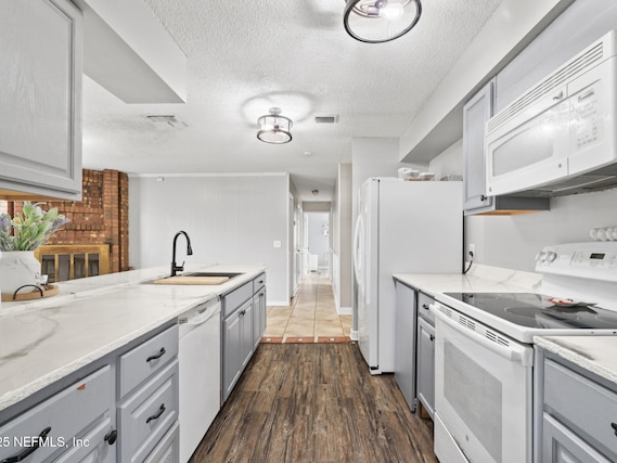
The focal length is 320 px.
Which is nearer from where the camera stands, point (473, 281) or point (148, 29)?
point (148, 29)

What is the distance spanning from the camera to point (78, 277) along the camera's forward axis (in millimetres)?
5623

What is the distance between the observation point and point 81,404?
88 centimetres

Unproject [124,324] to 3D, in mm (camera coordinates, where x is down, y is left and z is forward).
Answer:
(338, 666, 1165)

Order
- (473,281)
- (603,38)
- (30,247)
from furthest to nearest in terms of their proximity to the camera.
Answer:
(473,281), (30,247), (603,38)

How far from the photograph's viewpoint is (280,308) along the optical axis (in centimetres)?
543

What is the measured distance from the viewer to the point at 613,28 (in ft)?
3.49

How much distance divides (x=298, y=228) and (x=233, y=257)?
264 cm

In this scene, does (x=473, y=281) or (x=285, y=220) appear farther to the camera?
(x=285, y=220)

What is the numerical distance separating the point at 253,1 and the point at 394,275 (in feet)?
6.98

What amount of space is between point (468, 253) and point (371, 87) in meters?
1.61

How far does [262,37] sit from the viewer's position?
6.31ft

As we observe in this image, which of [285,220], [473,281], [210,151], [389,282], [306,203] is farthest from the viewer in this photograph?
[306,203]

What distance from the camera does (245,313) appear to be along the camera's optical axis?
2.72 metres

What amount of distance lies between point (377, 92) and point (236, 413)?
2664mm

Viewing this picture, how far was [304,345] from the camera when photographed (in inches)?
140

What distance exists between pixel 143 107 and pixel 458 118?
9.15ft

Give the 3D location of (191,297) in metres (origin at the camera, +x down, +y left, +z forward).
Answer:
(0.35, 0.62, 1.71)

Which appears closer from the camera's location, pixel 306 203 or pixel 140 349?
pixel 140 349

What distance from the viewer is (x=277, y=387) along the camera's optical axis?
101 inches

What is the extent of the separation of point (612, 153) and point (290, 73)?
1964mm

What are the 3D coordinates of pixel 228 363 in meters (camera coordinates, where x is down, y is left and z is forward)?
(0.92, 0.55, 2.21)

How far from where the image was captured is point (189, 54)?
2.10 metres
